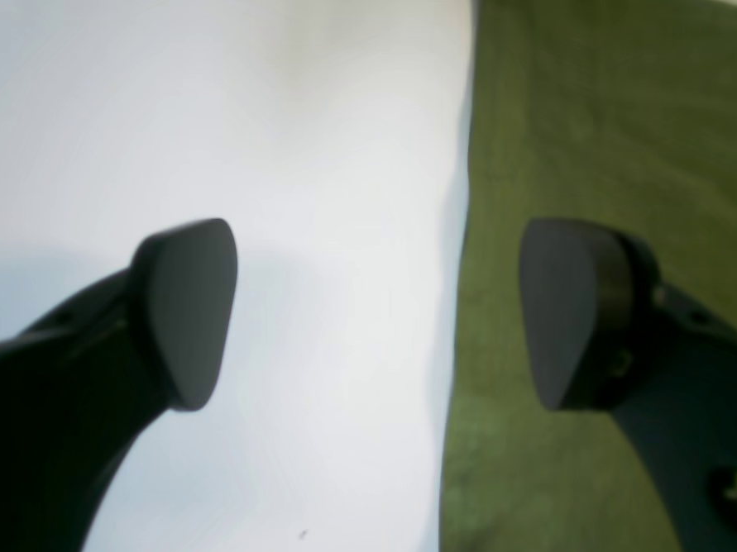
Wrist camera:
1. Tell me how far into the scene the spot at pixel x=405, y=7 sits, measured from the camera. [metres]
0.214 metres
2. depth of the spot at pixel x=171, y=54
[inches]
8.4 inches
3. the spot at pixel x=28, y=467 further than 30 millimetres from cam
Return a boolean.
true
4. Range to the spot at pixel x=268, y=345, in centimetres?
18.4 centimetres
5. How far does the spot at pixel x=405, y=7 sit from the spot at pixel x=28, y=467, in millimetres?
227 millimetres
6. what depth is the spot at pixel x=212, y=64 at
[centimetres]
21.1 centimetres
